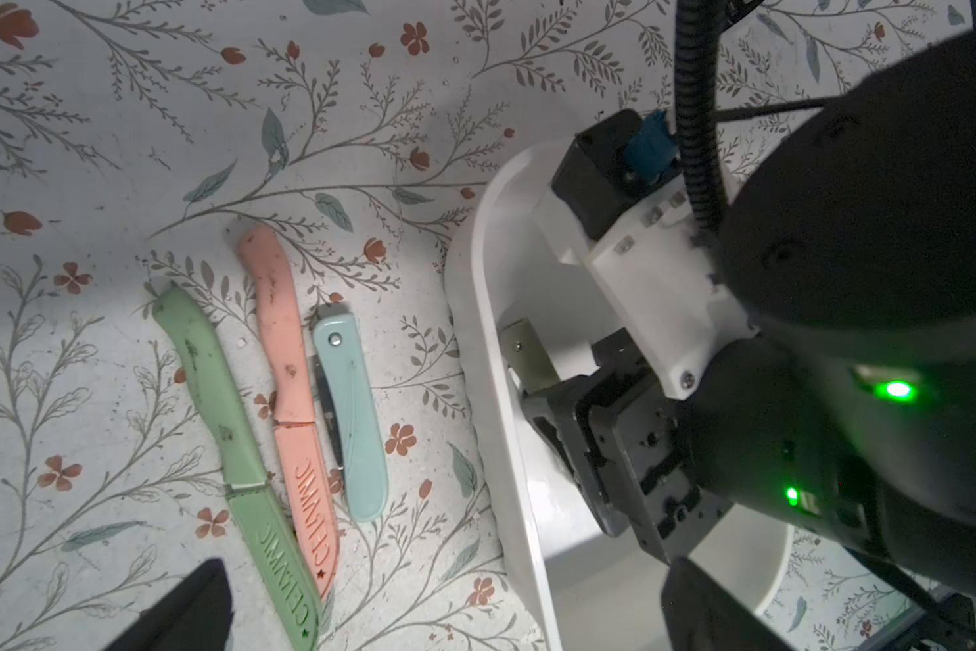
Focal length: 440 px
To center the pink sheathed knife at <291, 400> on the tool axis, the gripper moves 0.07 meters left and 0.03 meters down.
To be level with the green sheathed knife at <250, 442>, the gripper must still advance 0.09 meters.
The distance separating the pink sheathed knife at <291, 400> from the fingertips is 0.13 meters.
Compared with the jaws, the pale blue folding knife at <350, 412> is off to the left.
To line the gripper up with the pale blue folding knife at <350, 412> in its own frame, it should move 0.05 meters left and 0.04 meters down.
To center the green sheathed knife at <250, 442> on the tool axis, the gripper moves 0.09 meters left and 0.04 meters down.
